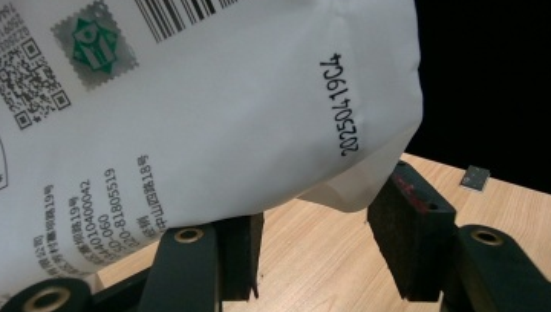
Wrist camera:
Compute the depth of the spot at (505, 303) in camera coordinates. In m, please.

0.049 m

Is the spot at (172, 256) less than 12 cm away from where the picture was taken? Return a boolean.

true

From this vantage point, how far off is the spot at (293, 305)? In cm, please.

21.8 cm

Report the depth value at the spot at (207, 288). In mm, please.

54 mm

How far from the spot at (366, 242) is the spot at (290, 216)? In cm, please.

7.1 cm

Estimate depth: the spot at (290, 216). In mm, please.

300 mm

